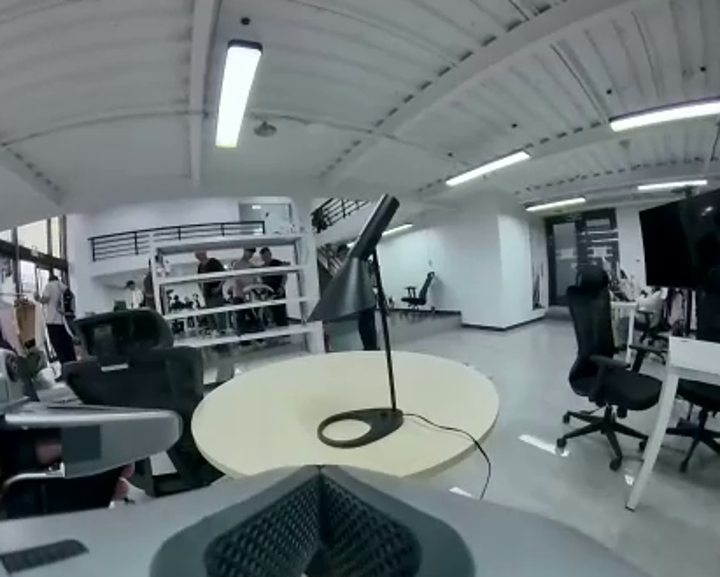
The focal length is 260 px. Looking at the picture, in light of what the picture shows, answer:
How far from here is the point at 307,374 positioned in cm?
110.8

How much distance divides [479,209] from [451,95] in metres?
3.588

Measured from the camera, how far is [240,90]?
5.193 feet

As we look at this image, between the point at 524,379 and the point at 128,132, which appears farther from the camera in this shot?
the point at 524,379

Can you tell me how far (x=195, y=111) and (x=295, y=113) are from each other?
103.7 cm

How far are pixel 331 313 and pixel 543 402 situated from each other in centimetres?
263.4

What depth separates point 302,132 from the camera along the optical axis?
2.929 metres

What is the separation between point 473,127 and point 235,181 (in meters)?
3.307

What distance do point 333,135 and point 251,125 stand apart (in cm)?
99.9

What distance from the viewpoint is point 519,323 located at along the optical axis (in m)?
5.475

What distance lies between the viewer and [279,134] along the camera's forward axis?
113.21 inches

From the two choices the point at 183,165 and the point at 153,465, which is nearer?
the point at 153,465

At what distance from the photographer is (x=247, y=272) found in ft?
10.415

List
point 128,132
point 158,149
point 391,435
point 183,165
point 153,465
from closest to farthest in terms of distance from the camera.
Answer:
point 391,435 < point 153,465 < point 128,132 < point 158,149 < point 183,165

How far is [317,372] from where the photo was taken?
44.13 inches

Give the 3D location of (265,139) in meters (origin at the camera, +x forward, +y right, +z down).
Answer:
(2.916, -1.065, -1.811)

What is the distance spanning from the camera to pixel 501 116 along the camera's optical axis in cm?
286.8

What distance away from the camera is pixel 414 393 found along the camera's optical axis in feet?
2.744

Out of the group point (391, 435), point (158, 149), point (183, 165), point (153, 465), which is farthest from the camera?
point (183, 165)

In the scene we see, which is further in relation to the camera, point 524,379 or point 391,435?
point 524,379

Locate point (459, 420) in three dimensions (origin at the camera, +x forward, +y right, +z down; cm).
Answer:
(62.5, 26.7, 32.9)

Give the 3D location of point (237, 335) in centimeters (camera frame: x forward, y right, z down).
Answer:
(310.2, -154.8, 57.5)

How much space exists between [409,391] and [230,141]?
8.348 ft
